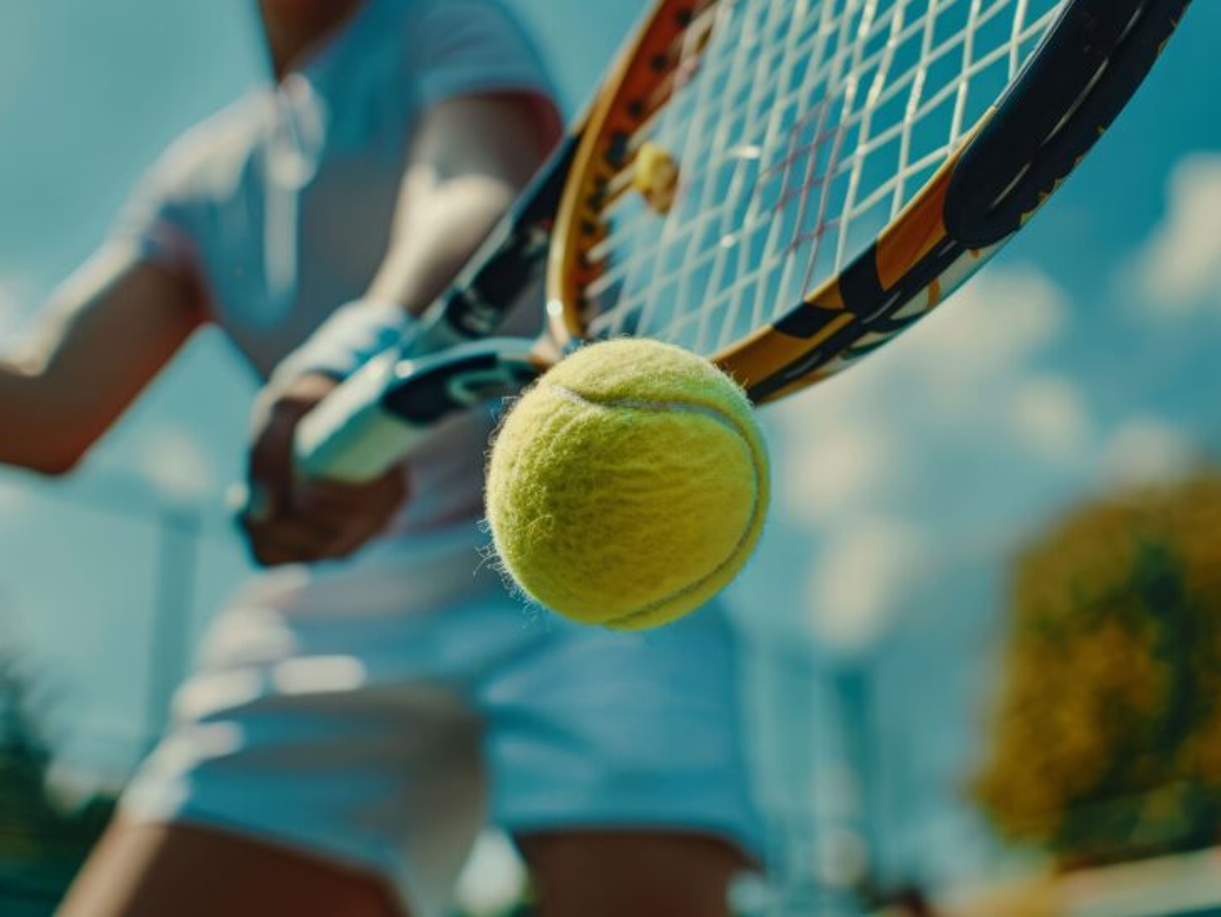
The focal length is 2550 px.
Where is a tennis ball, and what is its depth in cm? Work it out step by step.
Location: (628, 484)
Edge pixels: (549, 608), (708, 360)
Apparent size = √((708 - 549)² + (608 - 360)²) = 295 px
Physical size ≈ 6.7 cm
Depth = focal length × physical size / apparent size = 2550 × 6.7 / 295 = 57.9 cm
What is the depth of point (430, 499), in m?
0.771
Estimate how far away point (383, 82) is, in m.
0.810
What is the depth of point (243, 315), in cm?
82.1
